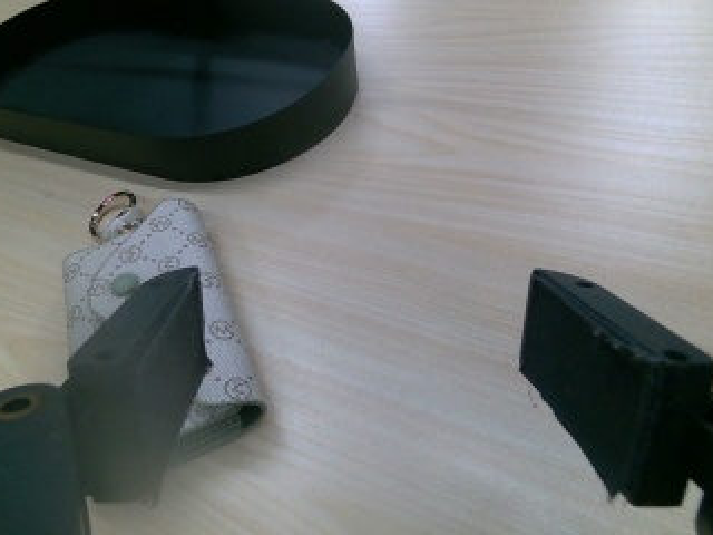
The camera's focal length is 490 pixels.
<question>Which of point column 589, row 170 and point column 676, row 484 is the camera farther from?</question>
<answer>point column 589, row 170</answer>
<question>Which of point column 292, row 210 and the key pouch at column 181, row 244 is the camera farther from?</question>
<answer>point column 292, row 210</answer>
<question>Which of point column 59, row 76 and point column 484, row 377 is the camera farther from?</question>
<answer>point column 59, row 76</answer>
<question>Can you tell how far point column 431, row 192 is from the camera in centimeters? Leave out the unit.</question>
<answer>22.7</answer>
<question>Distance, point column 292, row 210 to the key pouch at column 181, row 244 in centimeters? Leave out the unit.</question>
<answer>5.9</answer>
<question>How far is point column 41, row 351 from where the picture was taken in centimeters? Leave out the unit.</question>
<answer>19.4</answer>
